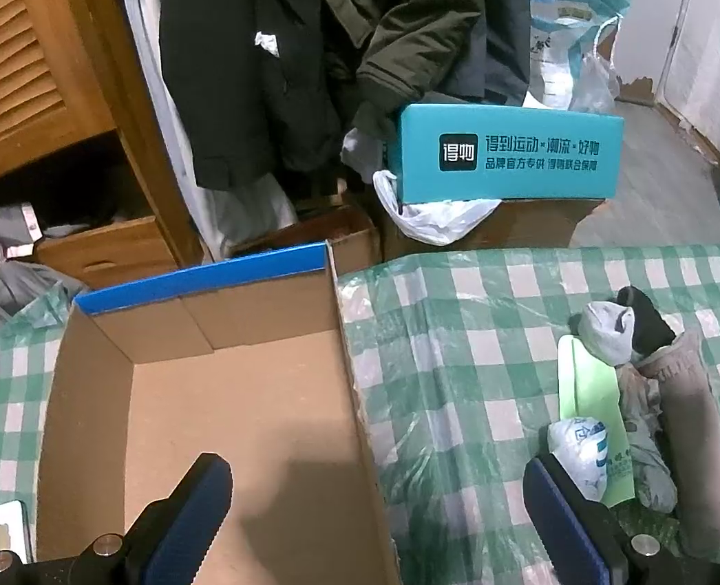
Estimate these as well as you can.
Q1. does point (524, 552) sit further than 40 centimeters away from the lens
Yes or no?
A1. No.

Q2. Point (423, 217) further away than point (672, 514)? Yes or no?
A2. Yes.

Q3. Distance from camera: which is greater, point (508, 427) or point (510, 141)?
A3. Point (510, 141).

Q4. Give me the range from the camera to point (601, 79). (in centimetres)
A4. About 51.5 centimeters.

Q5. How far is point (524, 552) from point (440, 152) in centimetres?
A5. About 46.2 centimeters.

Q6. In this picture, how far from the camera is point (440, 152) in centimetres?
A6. About 52.2 centimeters.

